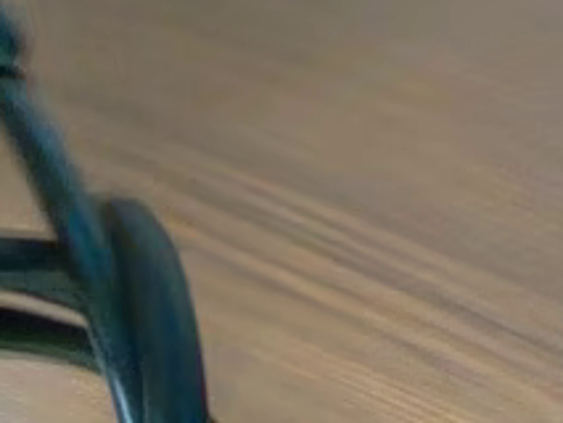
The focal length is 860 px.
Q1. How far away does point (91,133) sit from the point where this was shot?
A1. 36.0 cm

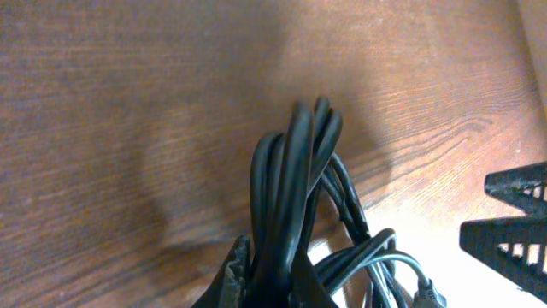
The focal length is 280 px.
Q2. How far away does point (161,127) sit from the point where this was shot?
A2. 11.9 cm

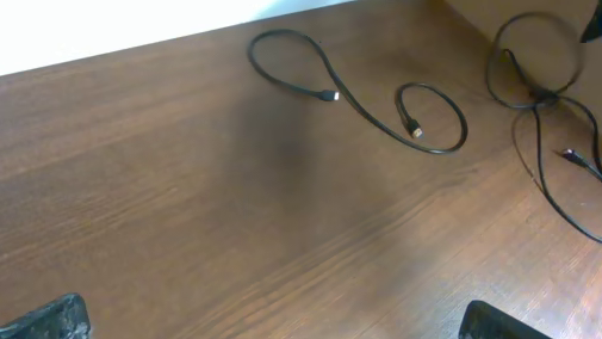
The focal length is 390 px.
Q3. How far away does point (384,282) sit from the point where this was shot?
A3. 46.4 cm

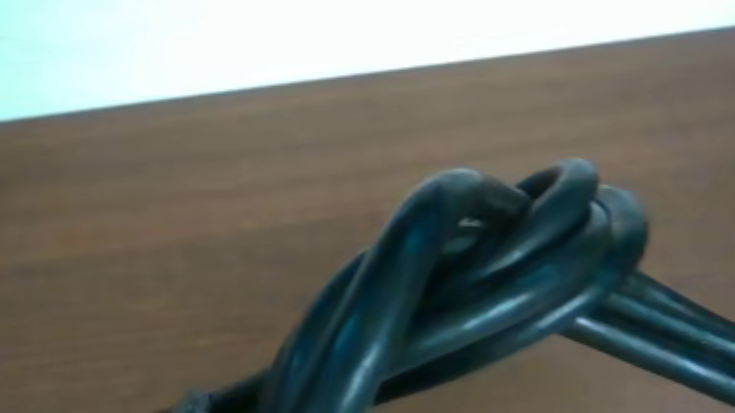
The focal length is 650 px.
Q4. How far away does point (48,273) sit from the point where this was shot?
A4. 44.4 cm

